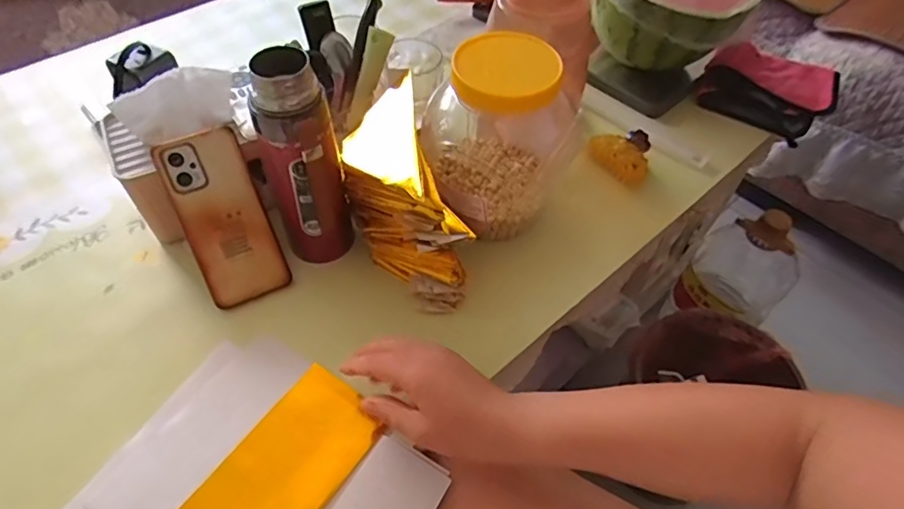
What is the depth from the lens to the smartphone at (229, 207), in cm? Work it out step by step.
Edges: (189, 136), (255, 299)
True size across the view ~ 16.7 cm
Size in the image = sqrt((255 - 189)**2 + (299 - 136)**2) = 176 px
Focal length ~ 550 px
Distance from the camera = focal length * true size / size in the image = 550 * 16.7 / 176 = 52.2 cm
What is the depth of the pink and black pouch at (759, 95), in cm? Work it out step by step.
Edges: (711, 60), (830, 113)
True size across the view ~ 17.2 cm
Size in the image = sqrt((830 - 711)**2 + (113 - 60)**2) = 130 px
Distance from the camera = focal length * true size / size in the image = 550 * 17.2 / 130 = 72.8 cm
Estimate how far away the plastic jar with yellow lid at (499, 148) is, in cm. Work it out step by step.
Edges: (499, 31), (499, 240)
True size across the view ~ 20.5 cm
Size in the image = 240 - 31 = 209 px
Distance from the camera = focal length * true size / size in the image = 550 * 20.5 / 209 = 53.9 cm
